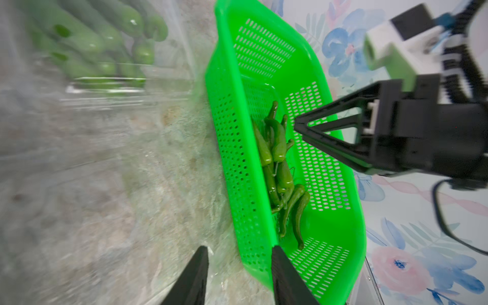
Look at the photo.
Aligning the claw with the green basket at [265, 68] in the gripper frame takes 49 millimeters to the right and 80 millimeters up.
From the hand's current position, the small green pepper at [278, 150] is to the right.
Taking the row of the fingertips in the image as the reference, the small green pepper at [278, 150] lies above it.
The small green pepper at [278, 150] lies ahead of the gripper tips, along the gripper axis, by 161 millimeters.
